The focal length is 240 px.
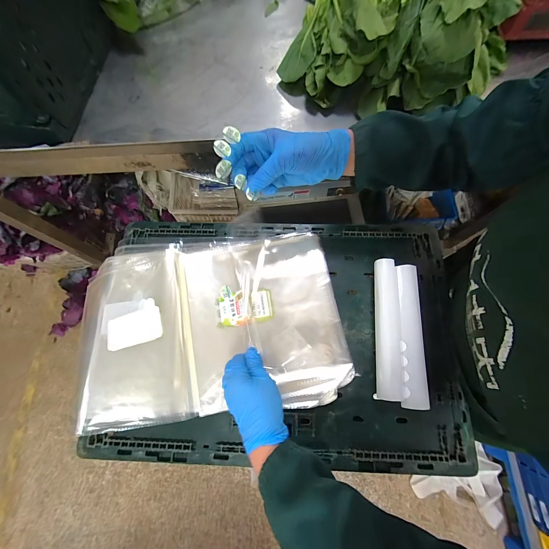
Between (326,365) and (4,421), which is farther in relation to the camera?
(4,421)

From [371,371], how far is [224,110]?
63.7 centimetres

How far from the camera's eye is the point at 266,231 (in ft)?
1.534

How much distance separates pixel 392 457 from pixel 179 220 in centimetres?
101.0

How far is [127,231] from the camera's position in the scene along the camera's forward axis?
1.572 feet

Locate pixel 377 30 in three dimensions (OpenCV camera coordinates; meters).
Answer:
(0.192, -0.458, 0.458)

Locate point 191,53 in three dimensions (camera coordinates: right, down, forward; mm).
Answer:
(-217, -575, 638)

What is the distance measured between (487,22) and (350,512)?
0.838 metres

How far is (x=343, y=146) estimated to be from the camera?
0.309 m

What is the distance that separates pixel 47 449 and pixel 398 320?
157.6 cm

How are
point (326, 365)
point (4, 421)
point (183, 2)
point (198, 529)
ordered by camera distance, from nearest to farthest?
1. point (326, 365)
2. point (183, 2)
3. point (198, 529)
4. point (4, 421)

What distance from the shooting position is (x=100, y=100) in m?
0.592

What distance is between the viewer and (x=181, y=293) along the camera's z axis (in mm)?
415

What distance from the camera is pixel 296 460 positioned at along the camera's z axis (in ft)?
0.851

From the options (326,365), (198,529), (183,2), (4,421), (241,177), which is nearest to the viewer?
(241,177)

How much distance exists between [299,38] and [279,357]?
74.5cm

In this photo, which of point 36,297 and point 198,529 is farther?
point 36,297

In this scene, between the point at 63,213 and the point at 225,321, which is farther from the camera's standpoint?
the point at 63,213

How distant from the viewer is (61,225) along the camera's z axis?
3.529 ft

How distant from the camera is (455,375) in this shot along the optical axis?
0.384 metres

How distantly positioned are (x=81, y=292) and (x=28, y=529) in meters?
1.003

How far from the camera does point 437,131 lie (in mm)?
308

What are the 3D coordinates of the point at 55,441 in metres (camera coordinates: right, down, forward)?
(-0.987, 0.755, 1.106)
